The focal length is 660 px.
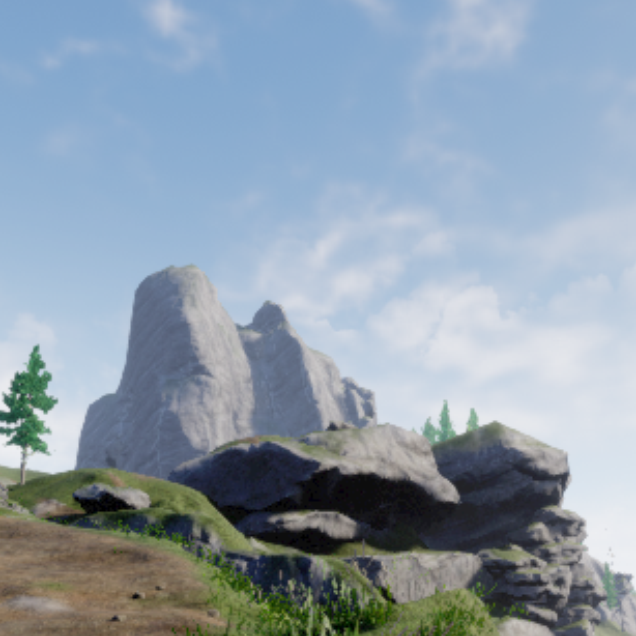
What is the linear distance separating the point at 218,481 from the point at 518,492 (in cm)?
3298

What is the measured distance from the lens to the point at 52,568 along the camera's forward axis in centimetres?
1813

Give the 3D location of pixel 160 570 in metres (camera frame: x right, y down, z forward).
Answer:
(-4.30, 7.18, 17.70)

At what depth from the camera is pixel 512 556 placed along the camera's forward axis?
6197 centimetres

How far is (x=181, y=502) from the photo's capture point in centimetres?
4901

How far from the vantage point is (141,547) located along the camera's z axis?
823 inches

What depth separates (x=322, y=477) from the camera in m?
54.3

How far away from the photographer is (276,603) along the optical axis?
1677cm

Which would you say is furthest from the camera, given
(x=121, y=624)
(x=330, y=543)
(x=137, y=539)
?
(x=330, y=543)

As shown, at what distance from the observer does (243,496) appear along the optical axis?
54.6m

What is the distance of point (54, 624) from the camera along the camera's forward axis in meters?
11.3

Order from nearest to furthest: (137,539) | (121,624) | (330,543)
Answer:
(121,624) < (137,539) < (330,543)

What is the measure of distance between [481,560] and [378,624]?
57490mm

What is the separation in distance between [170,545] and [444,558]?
41379 mm

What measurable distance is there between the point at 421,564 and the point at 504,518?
1778cm

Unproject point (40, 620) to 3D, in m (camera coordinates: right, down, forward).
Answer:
(-5.04, 5.66, 11.72)

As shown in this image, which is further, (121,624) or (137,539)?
(137,539)

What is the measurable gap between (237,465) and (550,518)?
36.8 meters

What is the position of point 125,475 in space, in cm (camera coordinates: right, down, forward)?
(-1460, 1279, 5070)

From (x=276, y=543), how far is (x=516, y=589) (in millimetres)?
25430

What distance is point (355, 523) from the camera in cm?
5760

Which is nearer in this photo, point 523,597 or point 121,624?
point 121,624
